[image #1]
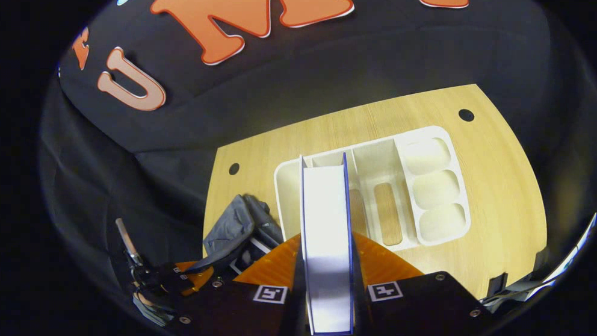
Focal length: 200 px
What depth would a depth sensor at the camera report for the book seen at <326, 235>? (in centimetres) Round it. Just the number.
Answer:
13
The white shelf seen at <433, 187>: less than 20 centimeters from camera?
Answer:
No.
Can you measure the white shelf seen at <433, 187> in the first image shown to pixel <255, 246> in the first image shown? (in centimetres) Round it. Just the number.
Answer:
46
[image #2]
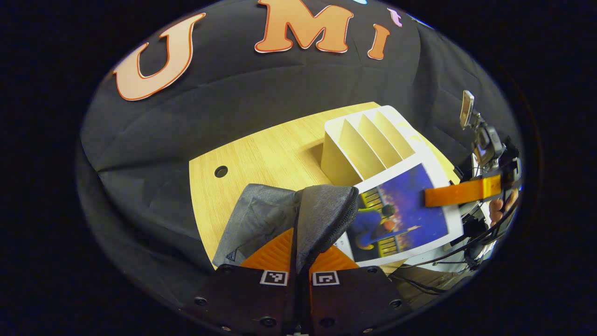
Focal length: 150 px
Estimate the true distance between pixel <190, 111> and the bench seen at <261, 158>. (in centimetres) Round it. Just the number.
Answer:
34
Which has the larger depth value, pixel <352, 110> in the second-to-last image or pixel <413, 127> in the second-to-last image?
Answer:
pixel <352, 110> in the second-to-last image
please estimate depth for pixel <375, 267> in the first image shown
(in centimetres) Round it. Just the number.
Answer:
9
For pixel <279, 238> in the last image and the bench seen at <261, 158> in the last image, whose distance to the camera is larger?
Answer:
bench seen at <261, 158> in the last image
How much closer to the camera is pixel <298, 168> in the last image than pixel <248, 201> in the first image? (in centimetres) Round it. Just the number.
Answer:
8
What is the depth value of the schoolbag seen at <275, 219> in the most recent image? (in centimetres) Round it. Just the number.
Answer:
37
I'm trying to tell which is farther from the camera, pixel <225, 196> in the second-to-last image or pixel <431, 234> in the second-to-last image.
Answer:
pixel <225, 196> in the second-to-last image
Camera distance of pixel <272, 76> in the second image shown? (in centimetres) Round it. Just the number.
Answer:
41
